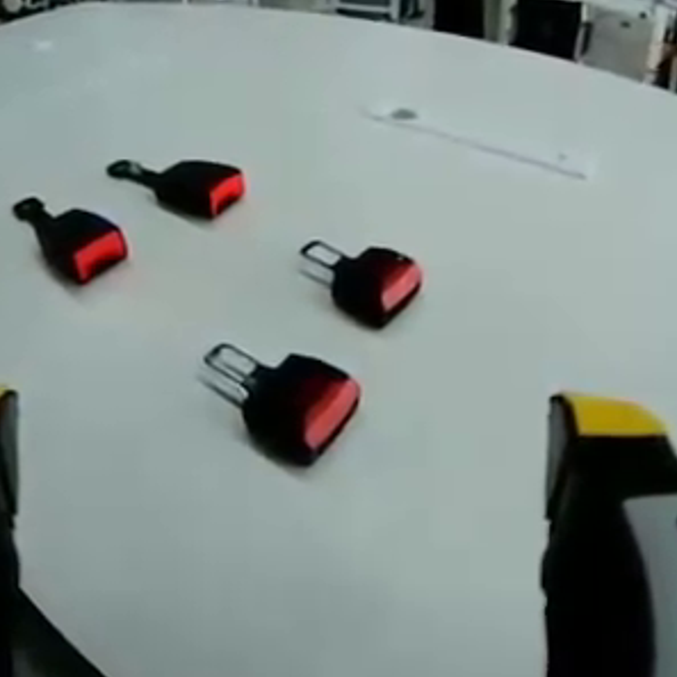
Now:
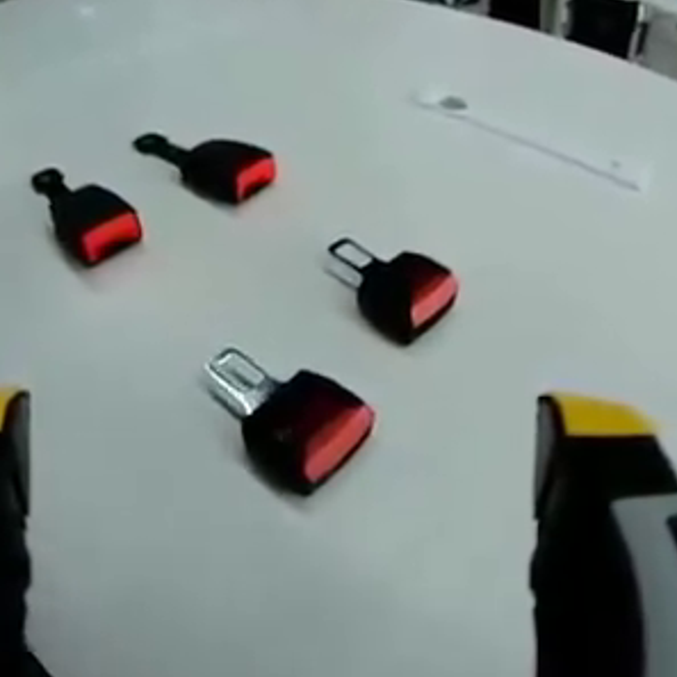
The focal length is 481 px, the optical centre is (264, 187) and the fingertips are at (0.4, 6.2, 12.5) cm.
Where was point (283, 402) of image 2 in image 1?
[277, 384]
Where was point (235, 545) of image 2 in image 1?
[247, 516]
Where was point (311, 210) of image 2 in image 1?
[280, 220]
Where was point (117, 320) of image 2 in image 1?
[110, 330]
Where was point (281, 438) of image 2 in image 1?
[279, 414]
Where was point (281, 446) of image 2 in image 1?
[279, 420]
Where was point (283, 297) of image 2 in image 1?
[261, 297]
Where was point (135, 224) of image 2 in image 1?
[121, 242]
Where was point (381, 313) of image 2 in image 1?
[354, 302]
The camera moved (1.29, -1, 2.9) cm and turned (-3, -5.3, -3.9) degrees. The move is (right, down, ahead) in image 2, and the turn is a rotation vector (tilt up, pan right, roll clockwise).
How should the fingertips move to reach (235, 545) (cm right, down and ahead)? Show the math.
Match in image 1: (247, 516)
Lens distortion: too large to triangulate
Estimated depth ≈ 16.5 cm
Right of the camera ≈ -1.2 cm
Down from the camera ≈ 15.5 cm
From the fingertips = (right, down, depth) − fingertips = (-1.2, 15.5, 16.5) − (0.4, 6.2, 12.5) = (-1.6, 9.3, 4.0) cm
Is that point where the fingertips would close? no
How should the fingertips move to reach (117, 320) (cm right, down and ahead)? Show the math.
Match in image 1: (110, 330)
Lens distortion: noticeable, but triangulation still works here
Without the rotation = (110, 330) rotated by (3, 5.3, 3.9) degrees = (151, 291)
Parallax in x = 151 − 117 = 34 px
Pixels from centre = 151 − 264 = -113 px
Depth = (focal length × move right − pixels from centre × move ahead) ÷ parallax = (481 × 1.29 − (-113) × 2.9) ÷ 34 = (620.49 − (-327.7)) ÷ 34 = 948.19 ÷ 34 = 27.9 cm
Right of the camera ≈ -9.1 cm
Down from the camera ≈ 8.2 cm
From the fingertips = (right, down, depth) − fingertips = (-9.1, 8.2, 27.9) − (0.4, 6.2, 12.5) = (-9.5, 2.0, 15.4) cm
Is that point where the fingertips would close? no
